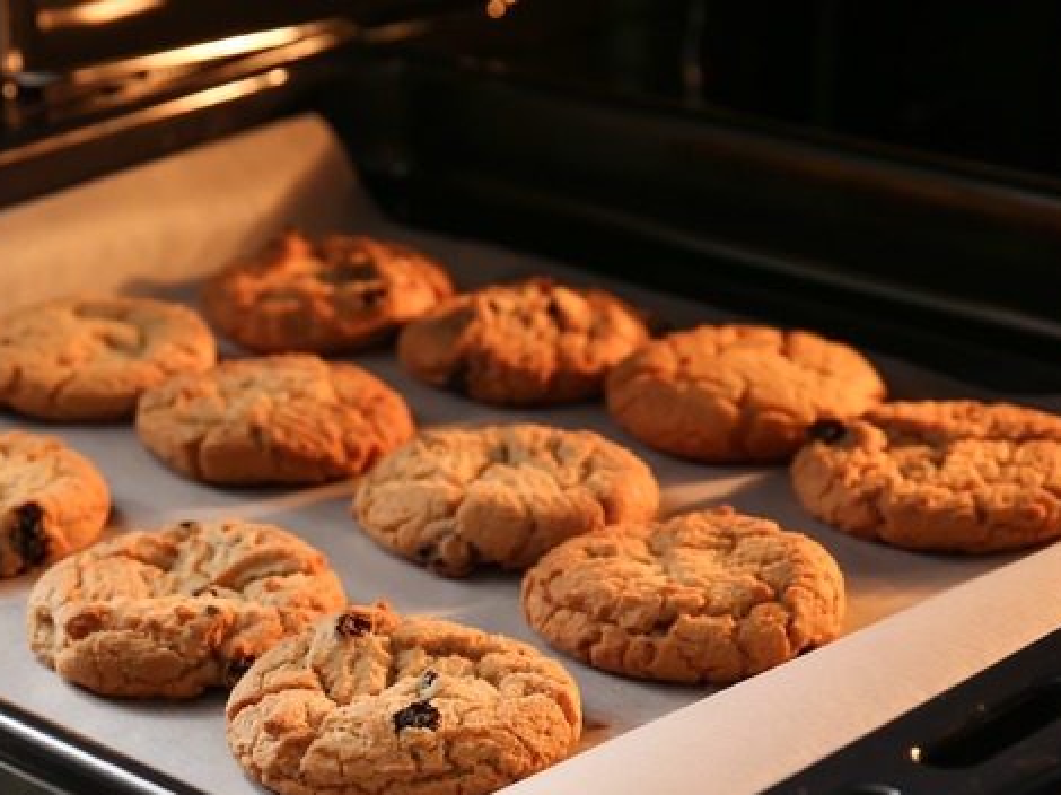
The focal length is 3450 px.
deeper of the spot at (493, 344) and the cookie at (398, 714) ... spot at (493, 344)
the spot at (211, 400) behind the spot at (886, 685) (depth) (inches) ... 9.0
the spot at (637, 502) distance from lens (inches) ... 36.9
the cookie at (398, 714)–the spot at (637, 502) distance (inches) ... 6.8
